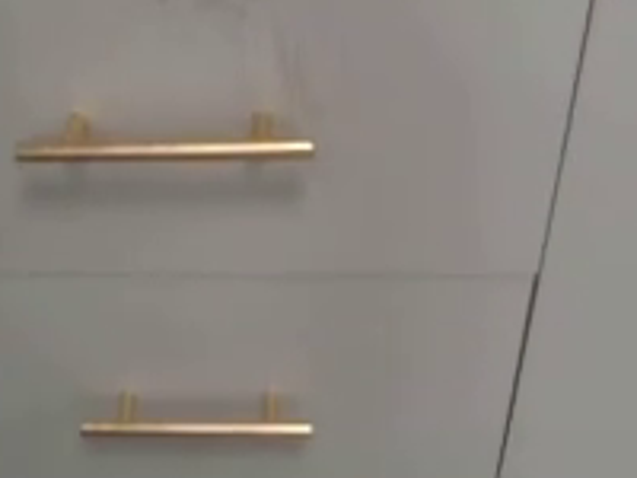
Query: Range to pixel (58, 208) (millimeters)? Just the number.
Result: 560
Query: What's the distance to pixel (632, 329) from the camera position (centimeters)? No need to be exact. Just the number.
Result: 63
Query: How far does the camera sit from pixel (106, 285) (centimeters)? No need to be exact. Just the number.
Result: 60
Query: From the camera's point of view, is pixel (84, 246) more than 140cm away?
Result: Nope
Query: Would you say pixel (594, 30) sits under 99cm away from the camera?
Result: Yep
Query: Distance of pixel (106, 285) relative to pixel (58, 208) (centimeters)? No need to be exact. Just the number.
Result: 6
